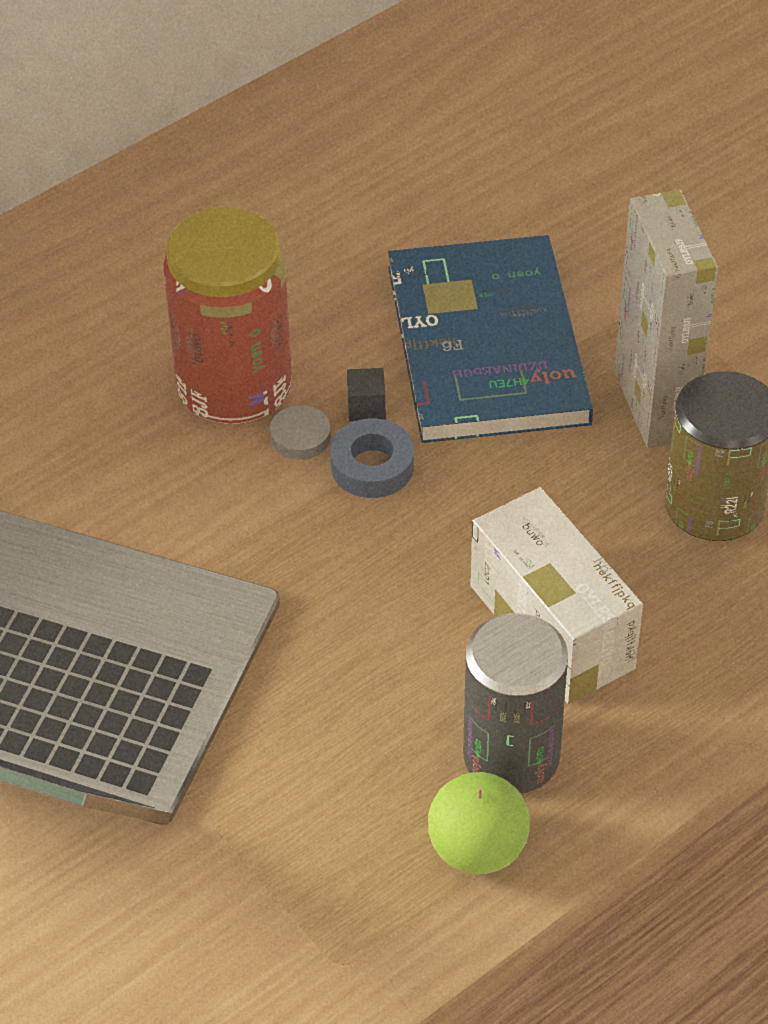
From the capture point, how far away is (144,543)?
180.7cm

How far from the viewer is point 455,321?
6.310 ft

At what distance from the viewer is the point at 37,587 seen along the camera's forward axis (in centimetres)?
176.6

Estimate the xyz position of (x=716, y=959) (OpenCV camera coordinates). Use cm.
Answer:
(32.3, 43.5, 239.7)

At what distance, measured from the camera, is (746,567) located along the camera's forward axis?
1.79m

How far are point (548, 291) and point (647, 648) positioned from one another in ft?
1.12

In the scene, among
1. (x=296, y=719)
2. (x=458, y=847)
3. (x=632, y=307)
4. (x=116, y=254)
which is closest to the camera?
(x=458, y=847)

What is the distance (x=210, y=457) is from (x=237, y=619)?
16.6 cm

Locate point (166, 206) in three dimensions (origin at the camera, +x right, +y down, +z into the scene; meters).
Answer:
(-0.180, -0.253, 2.038)

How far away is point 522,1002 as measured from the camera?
236.9 cm

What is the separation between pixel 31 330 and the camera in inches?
76.69

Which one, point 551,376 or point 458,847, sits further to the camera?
point 551,376

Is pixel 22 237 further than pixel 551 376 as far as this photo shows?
Yes

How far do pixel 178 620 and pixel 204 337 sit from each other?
21.4 centimetres

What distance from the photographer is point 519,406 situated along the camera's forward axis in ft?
6.12

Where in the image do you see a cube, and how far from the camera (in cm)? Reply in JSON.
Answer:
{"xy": [366, 394], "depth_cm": 186.2}

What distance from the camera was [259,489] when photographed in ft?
6.04

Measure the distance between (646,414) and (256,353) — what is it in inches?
11.60

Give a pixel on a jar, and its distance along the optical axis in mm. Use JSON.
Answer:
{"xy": [228, 315], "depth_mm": 1785}
